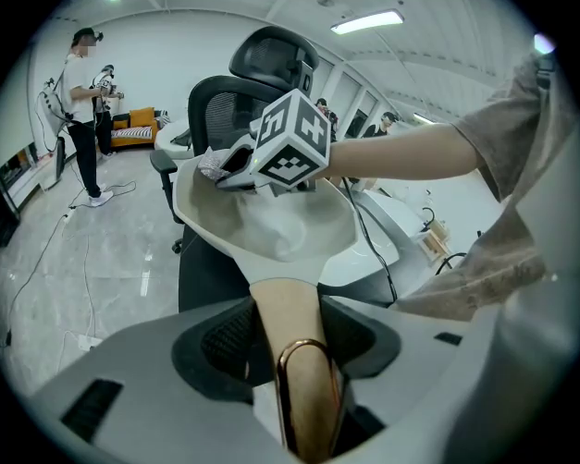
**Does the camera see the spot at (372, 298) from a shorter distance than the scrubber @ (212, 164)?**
no

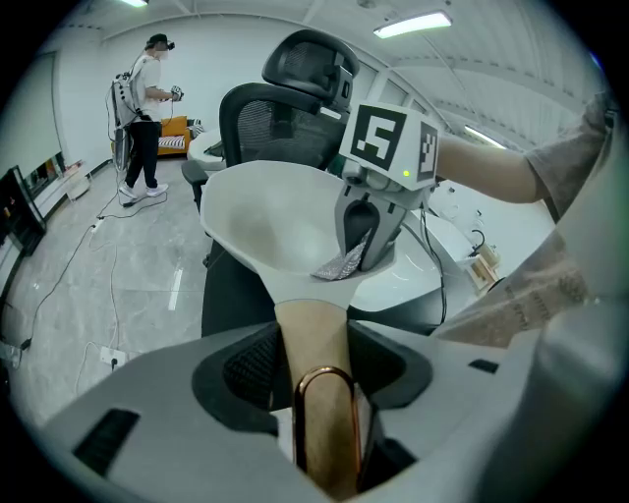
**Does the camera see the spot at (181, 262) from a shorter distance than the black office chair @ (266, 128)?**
no

